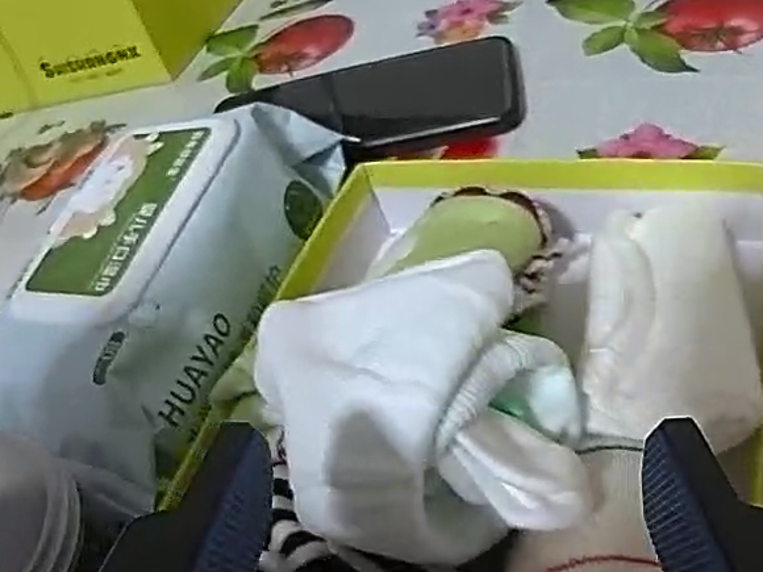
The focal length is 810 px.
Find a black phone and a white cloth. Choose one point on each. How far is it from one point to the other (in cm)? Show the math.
Black phone: at (436, 97), depth ≈ 37.3 cm
White cloth: at (384, 376), depth ≈ 15.5 cm
Gap in the image plane ≈ 9.0 cm
Depth gap = 37.3 − 15.5 = 21.8 cm
Distance = √(gap in the image plane² + depth gap²) = √(9.0² + 21.8²) = 23.6 cm
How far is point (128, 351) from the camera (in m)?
0.227
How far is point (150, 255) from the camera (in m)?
0.247
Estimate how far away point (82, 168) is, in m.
0.443
